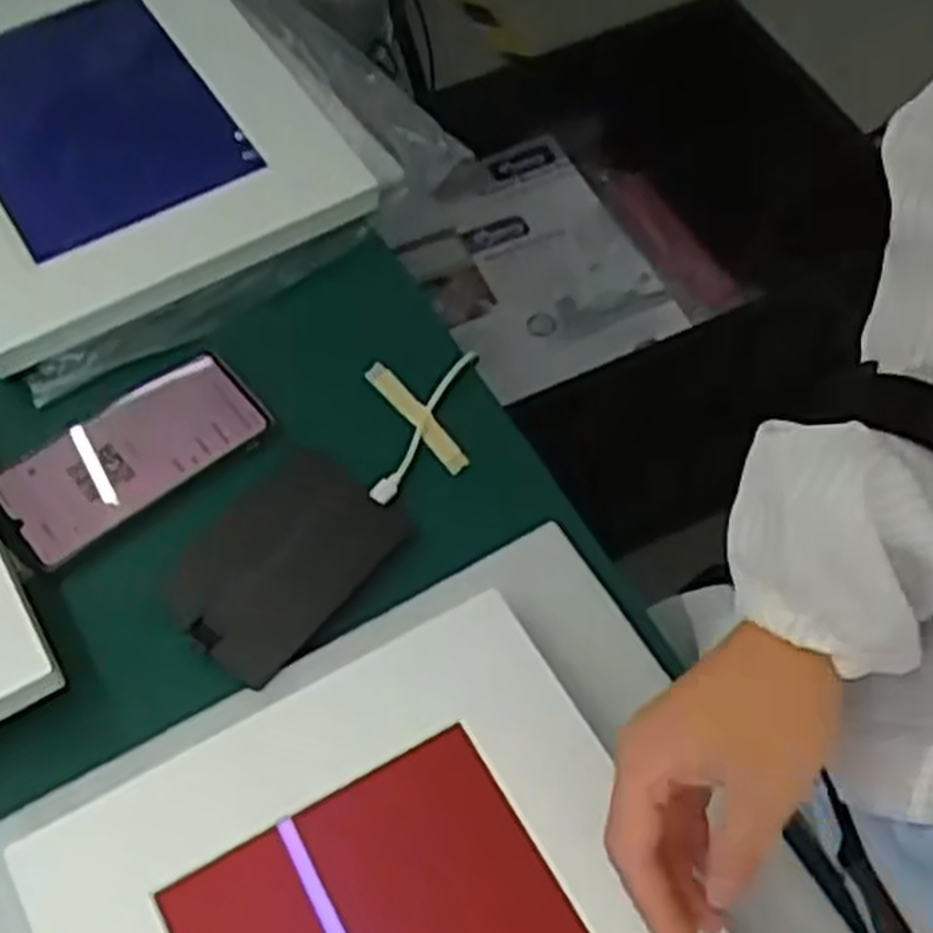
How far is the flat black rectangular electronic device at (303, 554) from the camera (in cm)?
53.3
